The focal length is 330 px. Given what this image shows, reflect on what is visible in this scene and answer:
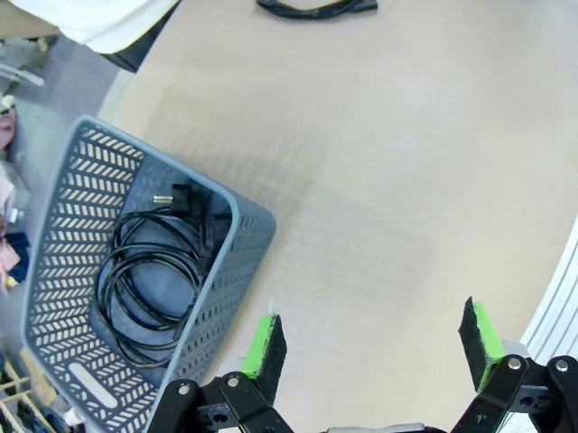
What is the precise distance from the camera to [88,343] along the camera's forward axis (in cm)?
38.1

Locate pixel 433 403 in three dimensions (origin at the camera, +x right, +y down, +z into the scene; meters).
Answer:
(0.161, 0.204, 0.302)

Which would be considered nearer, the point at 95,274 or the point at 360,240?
the point at 360,240

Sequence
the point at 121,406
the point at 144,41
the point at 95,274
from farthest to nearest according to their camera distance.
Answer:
1. the point at 144,41
2. the point at 95,274
3. the point at 121,406

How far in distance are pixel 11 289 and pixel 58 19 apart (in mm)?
2605

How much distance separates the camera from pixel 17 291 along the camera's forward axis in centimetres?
187.3

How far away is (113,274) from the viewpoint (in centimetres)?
37.2

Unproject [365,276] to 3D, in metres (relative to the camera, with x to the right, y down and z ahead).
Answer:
(0.078, 0.056, 0.327)

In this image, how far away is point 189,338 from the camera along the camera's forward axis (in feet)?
0.795

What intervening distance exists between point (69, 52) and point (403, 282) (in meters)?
2.540

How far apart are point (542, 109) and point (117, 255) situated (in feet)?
1.808

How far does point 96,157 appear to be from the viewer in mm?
321

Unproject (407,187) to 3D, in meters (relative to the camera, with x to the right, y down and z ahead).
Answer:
(0.120, -0.035, 0.318)

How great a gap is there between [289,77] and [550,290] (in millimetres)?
384

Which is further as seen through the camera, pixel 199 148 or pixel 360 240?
pixel 199 148

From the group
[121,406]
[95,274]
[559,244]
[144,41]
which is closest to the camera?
[559,244]

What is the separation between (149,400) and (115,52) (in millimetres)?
537

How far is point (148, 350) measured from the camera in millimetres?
362

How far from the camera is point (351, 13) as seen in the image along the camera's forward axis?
335mm

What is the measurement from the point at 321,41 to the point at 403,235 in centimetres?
24.0

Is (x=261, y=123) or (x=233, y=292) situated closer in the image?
(x=233, y=292)

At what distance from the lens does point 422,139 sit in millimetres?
315

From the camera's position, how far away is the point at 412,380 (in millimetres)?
309
